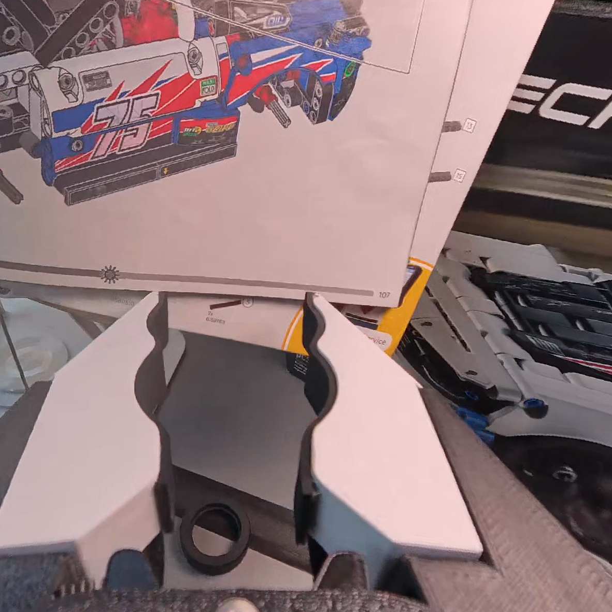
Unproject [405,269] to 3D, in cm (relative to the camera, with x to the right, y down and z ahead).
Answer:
(3.6, -1.4, 17.2)

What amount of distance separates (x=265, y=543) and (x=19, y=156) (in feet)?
0.79

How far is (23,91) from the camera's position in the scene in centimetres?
12.3

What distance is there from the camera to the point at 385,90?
154mm

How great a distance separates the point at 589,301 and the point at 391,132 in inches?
4.91

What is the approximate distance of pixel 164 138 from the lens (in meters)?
0.14

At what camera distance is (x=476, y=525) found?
6.8 centimetres

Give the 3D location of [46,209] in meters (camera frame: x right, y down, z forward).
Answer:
(-0.090, -0.033, 0.133)

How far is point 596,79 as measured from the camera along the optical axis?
0.589 feet

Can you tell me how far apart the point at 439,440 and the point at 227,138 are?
11.3 centimetres

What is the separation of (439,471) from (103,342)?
3.13 inches

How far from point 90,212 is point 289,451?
226 millimetres

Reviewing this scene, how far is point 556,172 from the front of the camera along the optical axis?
196 mm

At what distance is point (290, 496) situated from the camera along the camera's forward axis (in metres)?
0.28

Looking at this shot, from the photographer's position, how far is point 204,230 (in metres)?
0.15

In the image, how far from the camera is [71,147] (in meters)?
0.13

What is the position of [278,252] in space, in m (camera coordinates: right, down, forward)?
(-0.012, -0.019, 0.156)
